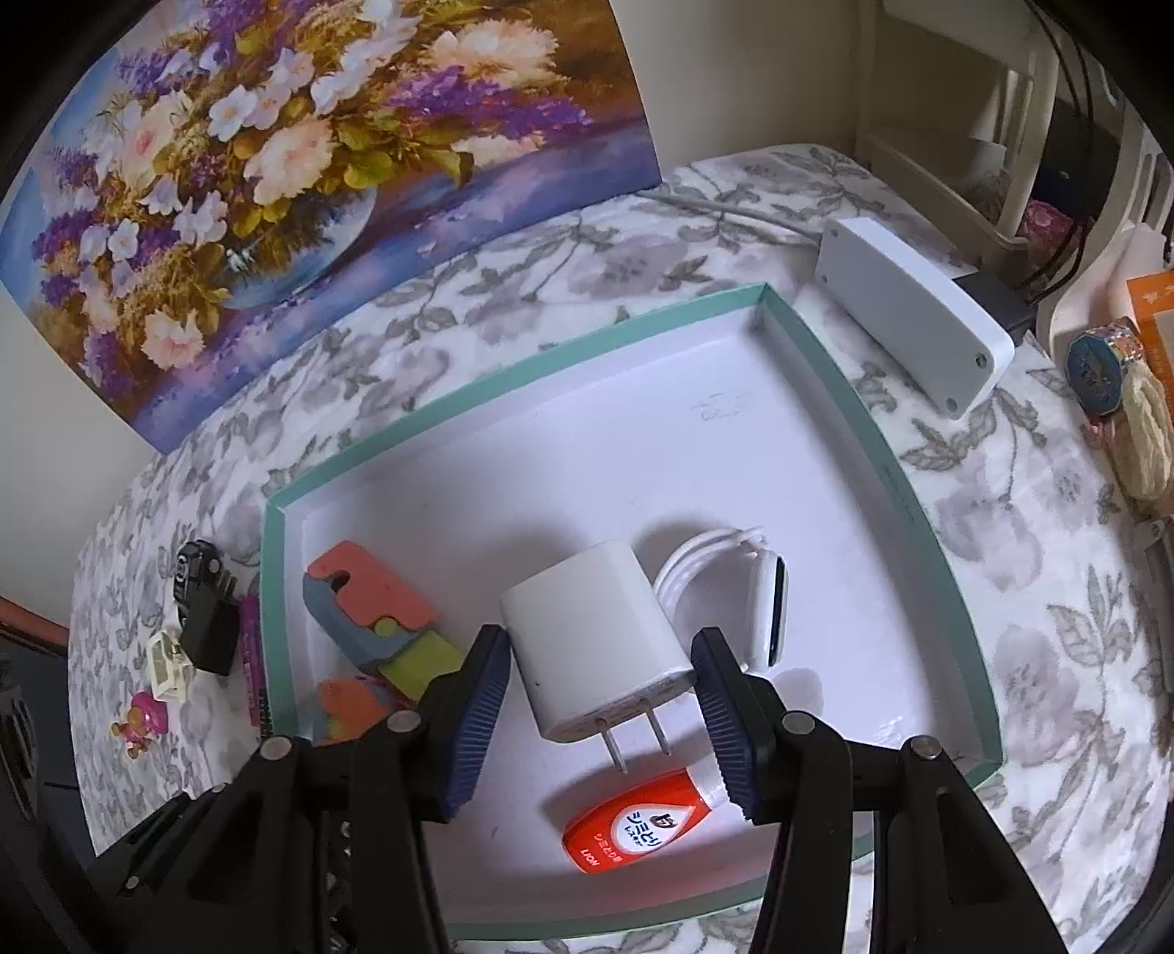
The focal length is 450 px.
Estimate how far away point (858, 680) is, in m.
0.14
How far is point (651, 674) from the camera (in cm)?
9.8
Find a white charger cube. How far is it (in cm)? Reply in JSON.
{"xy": [601, 657], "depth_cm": 10.2}
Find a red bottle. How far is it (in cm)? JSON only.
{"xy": [654, 813], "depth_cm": 12.7}
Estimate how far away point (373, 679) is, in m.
0.17
